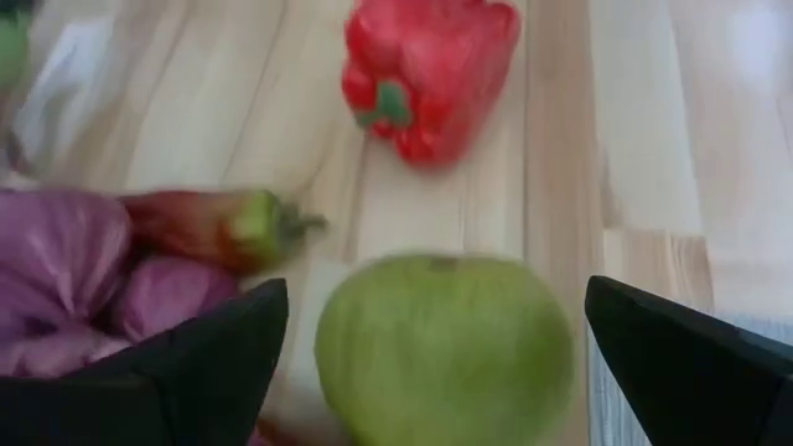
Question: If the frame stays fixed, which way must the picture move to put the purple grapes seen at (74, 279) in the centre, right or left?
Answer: right

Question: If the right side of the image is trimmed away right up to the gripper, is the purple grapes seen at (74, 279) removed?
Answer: no

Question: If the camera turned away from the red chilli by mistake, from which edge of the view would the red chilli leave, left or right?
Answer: left

